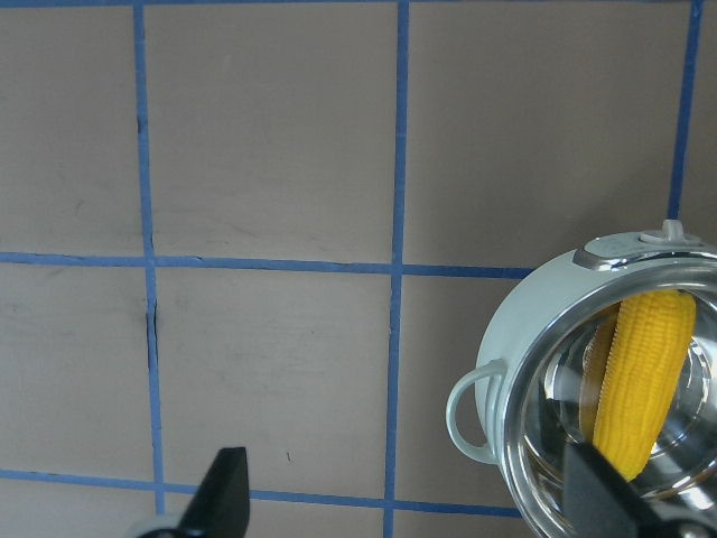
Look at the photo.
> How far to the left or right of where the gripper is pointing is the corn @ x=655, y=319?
right 20.2 cm
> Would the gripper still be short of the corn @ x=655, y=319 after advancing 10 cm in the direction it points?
yes
